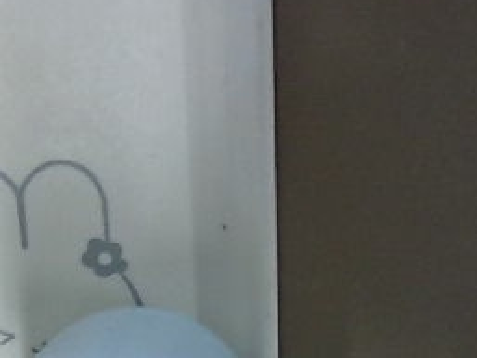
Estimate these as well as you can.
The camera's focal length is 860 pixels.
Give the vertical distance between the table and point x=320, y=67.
Point x=320, y=67 is 0.0 centimeters above the table.

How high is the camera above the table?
The lens's height over the table is 19.7 centimeters.

